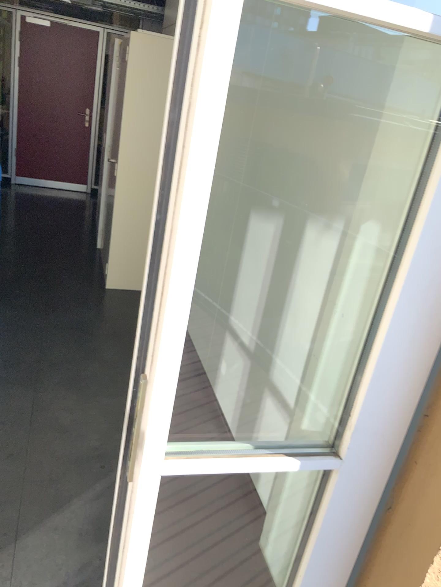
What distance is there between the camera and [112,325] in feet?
11.2

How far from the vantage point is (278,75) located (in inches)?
86.3

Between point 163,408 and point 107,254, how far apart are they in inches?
133

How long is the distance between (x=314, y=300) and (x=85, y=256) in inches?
133

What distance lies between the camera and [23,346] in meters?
2.95

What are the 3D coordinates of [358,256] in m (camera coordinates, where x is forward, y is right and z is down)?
(1.42, 0.40, -0.10)

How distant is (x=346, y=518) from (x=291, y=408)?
710 mm

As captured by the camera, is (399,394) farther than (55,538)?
No

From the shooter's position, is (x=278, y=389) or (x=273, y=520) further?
(x=278, y=389)

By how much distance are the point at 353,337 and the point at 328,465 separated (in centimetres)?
49

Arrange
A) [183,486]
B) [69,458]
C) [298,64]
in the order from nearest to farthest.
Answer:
1. [183,486]
2. [298,64]
3. [69,458]

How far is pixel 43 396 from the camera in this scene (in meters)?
2.55

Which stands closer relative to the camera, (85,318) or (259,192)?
(259,192)

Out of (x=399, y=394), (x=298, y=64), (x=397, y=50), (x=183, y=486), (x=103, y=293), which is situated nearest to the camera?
(x=399, y=394)

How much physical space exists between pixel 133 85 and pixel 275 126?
6.65 ft

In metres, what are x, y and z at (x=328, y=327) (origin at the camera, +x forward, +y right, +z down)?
(1.56, 0.34, 0.11)

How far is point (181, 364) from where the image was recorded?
2.66 m

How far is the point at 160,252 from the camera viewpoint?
29.4 inches

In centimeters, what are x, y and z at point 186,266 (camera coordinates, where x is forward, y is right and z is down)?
(75, -5, -4)

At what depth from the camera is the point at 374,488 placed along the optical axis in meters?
1.08

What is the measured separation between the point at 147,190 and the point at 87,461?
2.12m

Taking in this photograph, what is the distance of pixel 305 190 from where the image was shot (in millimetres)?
1860

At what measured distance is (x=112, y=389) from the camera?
2.71m
